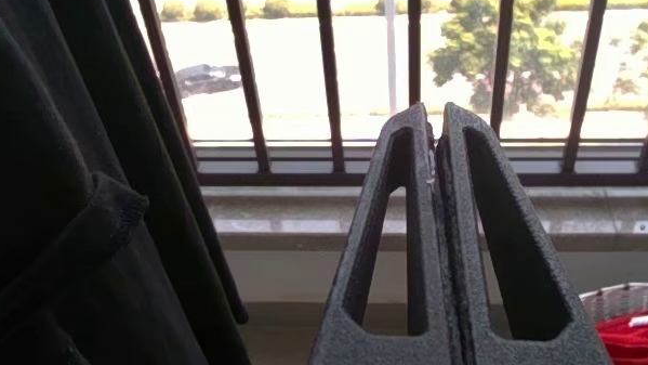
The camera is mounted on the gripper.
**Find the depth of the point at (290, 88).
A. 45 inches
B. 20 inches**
A. 45 inches

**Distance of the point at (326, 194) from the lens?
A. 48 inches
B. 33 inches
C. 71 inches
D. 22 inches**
A. 48 inches

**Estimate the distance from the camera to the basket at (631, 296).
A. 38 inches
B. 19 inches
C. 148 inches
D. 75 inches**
A. 38 inches

